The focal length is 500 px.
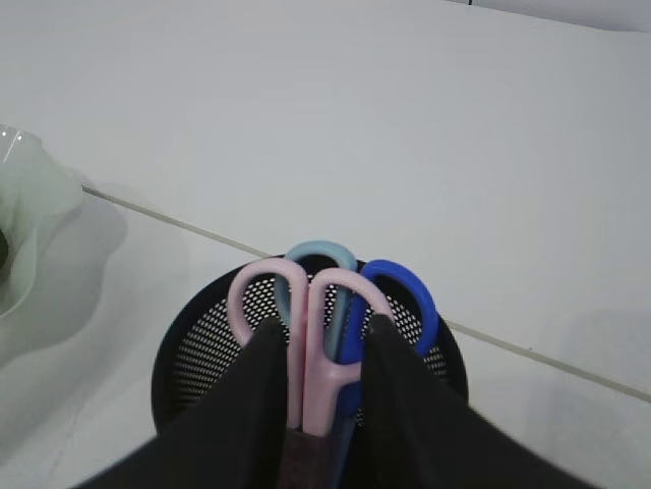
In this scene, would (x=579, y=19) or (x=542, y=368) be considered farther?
(x=579, y=19)

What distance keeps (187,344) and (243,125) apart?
30.9cm

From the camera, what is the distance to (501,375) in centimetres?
25.6

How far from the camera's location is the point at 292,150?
0.402 metres

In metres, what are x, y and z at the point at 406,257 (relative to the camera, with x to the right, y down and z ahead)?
(0.050, 0.020, 0.316)

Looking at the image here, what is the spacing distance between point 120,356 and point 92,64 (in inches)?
14.11

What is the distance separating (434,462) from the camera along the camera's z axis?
64 millimetres

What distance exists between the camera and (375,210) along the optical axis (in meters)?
0.350

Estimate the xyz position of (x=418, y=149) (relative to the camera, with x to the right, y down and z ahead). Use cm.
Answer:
(7.5, -6.3, 41.3)

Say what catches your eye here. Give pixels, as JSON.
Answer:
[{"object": "black mesh pen holder", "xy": [193, 352]}, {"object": "pink scissors", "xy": [304, 337]}]

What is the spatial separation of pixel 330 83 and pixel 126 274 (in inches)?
11.49

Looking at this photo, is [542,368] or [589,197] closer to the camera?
[542,368]

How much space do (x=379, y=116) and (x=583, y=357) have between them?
0.265 metres

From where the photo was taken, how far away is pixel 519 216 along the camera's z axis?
1.158 ft

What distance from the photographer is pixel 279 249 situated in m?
0.316

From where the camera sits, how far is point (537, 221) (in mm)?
350

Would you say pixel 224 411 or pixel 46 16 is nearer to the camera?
pixel 224 411

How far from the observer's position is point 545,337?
27.5 centimetres
